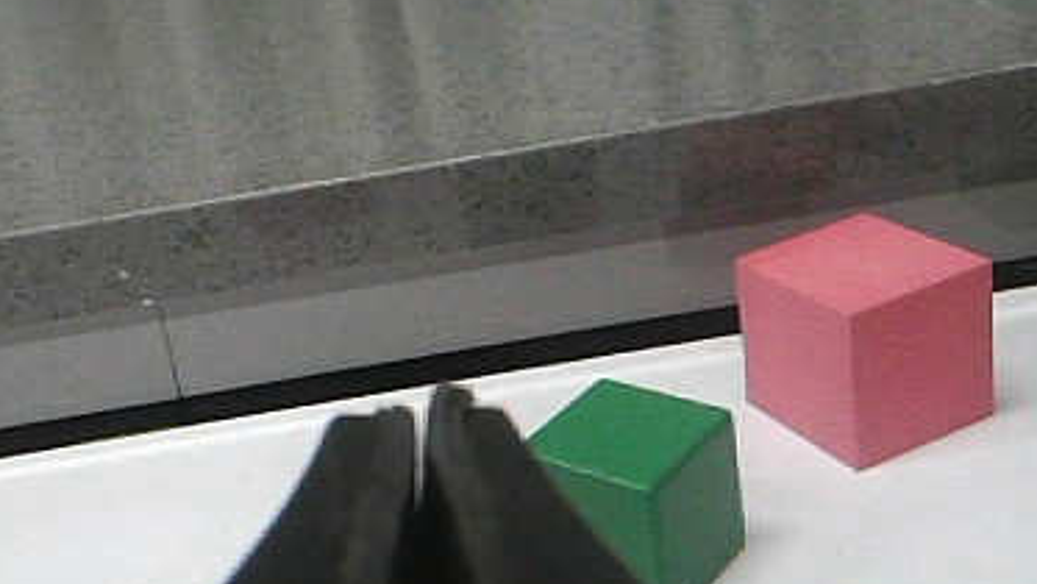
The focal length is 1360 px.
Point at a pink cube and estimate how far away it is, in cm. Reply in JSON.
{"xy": [868, 315], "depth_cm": 44.5}
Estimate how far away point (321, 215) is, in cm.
53.5
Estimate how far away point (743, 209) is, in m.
0.544
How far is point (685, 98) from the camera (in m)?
0.551
